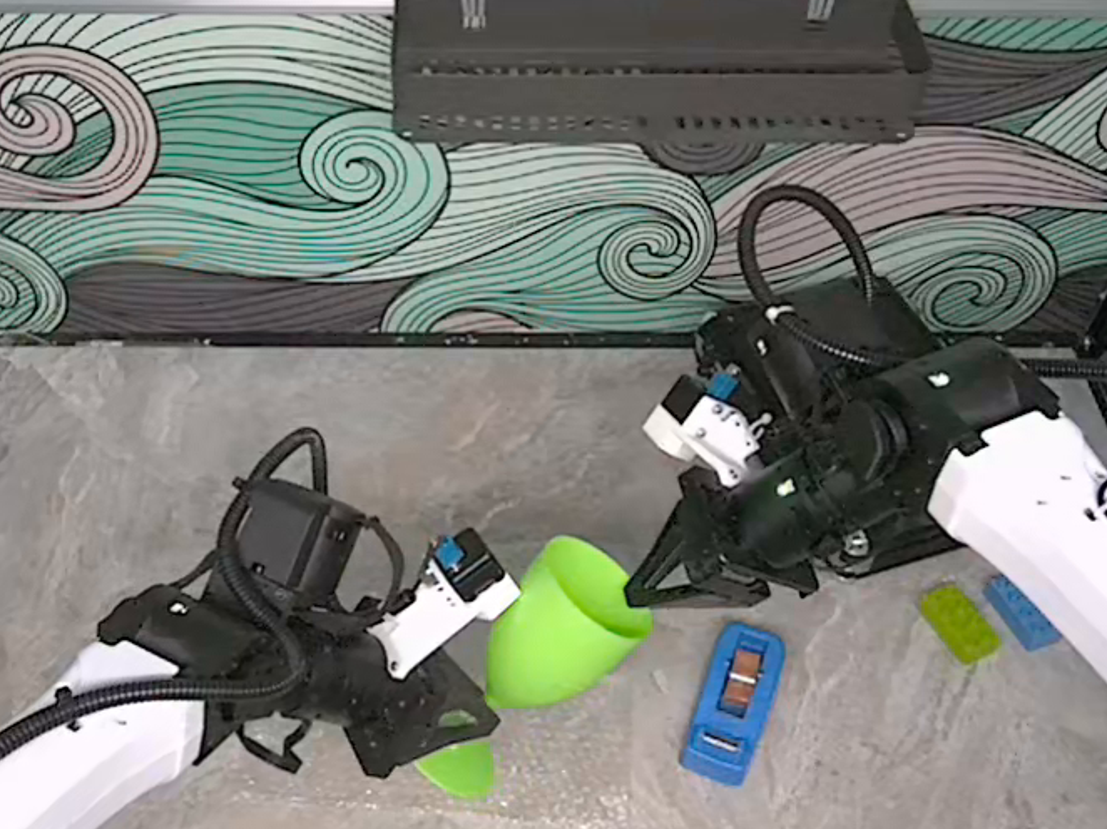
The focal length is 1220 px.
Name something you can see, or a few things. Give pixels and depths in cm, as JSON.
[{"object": "blue tape dispenser", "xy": [736, 694], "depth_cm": 93.9}]
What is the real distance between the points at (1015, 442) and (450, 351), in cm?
75.1
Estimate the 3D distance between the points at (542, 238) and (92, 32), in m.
0.450
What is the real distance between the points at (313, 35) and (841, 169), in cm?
49.9
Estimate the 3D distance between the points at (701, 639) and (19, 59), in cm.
76.1
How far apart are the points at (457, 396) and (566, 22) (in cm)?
38.3
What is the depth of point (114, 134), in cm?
110.7
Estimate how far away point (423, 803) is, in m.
0.919
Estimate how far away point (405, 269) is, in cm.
121.7
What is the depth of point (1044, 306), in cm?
125.7
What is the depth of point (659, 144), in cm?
112.9
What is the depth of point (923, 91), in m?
0.904
